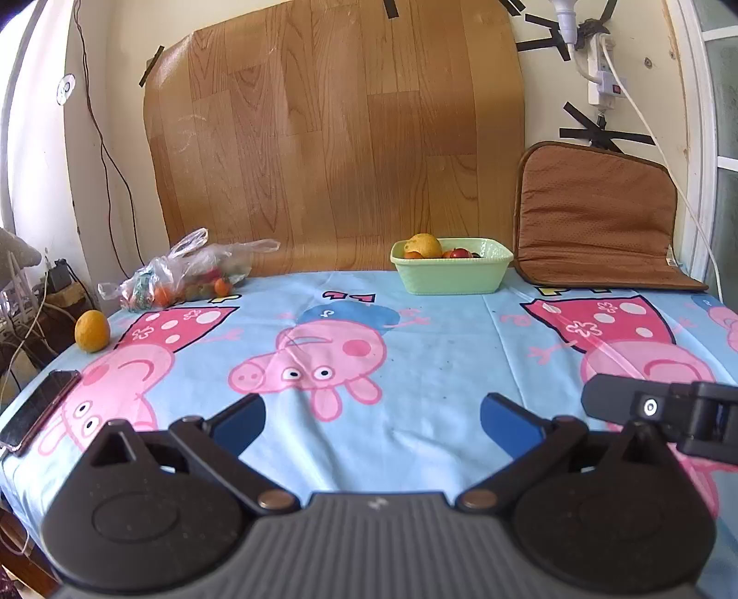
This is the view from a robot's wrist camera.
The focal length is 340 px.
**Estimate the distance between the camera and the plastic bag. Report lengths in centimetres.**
Somewhere near 51.5 cm.

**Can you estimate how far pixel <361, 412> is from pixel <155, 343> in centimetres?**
It's about 32.1 cm.

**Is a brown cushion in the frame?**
yes

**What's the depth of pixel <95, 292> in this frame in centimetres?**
It's roughly 58.0 cm from the lens.

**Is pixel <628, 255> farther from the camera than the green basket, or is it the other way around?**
Pixel <628, 255> sits farther back.

